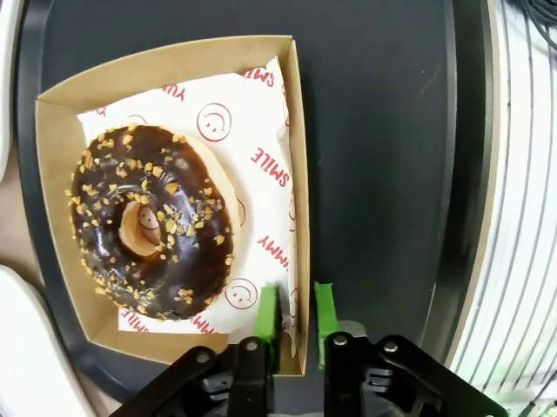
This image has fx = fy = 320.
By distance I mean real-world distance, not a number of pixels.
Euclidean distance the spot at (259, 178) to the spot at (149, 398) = 3.9 inches.
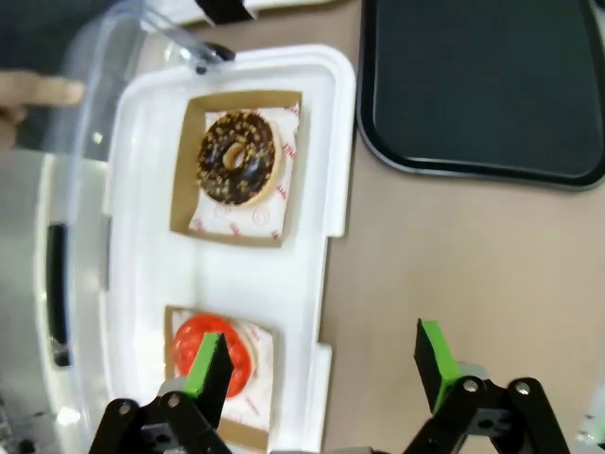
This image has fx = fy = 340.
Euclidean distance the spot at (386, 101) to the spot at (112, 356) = 18.2 inches.
